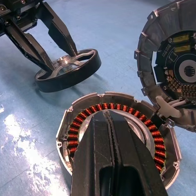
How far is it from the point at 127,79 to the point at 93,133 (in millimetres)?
175

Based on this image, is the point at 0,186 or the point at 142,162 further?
the point at 0,186

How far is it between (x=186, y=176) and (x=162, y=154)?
0.039m

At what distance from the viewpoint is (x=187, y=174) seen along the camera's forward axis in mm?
148

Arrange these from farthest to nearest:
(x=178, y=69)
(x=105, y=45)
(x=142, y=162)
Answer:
(x=105, y=45), (x=178, y=69), (x=142, y=162)

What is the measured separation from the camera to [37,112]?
180mm

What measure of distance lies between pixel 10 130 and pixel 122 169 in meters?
0.140

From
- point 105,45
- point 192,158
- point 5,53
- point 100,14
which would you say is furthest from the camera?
point 100,14

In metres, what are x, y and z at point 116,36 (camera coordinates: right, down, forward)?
(0.038, -0.124, 0.329)

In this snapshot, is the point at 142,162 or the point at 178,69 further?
the point at 178,69

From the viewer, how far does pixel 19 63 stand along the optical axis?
24.2cm

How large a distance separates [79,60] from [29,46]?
0.064 meters

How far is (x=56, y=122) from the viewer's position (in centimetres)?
17.2

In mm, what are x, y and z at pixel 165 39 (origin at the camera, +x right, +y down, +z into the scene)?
(48, -42, 119)

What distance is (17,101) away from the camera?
0.618 feet

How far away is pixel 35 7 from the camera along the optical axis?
0.669 ft

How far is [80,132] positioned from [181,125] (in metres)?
0.083

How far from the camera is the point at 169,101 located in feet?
0.461

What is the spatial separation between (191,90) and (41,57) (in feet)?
0.496

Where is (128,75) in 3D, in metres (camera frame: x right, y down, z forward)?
(0.045, -0.034, 0.244)

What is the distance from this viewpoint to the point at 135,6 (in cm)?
46.9

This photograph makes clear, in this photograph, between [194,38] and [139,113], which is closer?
[194,38]

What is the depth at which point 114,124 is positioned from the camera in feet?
0.265
